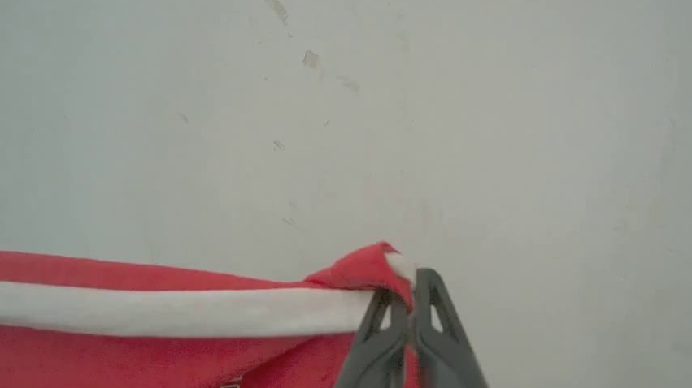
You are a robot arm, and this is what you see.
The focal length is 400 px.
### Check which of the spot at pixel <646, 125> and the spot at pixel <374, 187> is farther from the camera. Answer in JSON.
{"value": "spot at pixel <374, 187>"}

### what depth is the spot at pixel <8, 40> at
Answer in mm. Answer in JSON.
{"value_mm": 623}

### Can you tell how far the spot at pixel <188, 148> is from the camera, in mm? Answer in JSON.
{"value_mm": 538}

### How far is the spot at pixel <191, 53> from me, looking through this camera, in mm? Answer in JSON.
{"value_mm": 509}

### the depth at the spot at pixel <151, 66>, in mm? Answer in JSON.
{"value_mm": 535}

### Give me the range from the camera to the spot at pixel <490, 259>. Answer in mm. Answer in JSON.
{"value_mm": 400}

